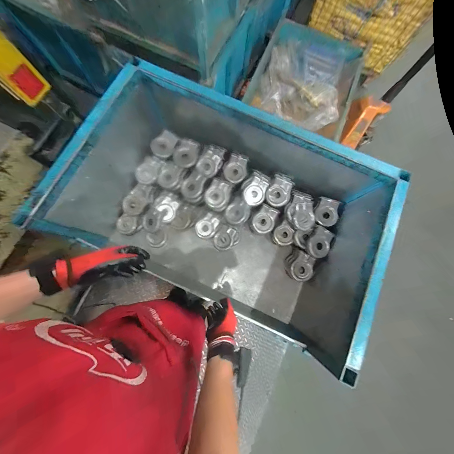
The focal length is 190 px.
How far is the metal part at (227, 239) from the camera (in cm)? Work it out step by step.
Edge pixels: (212, 238), (239, 238)
Actual size ≈ 12.5 cm
Size in the image = 239 - 212 = 27 px
Depth = focal length · actual size / size in the image = 190 · 12.5 / 27 = 88.0 cm
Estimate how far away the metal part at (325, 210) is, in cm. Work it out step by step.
Edge pixels: (327, 197), (327, 227)
Actual size ≈ 13.0 cm
Size in the image = 227 - 197 = 30 px
Depth = focal length · actual size / size in the image = 190 · 13.0 / 30 = 82.3 cm
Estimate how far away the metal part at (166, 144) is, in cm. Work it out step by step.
Edge pixels: (170, 131), (157, 157)
Actual size ≈ 12.7 cm
Size in the image = √((170 - 157)² + (157 - 131)²) = 29 px
Depth = focal length · actual size / size in the image = 190 · 12.7 / 29 = 83.2 cm
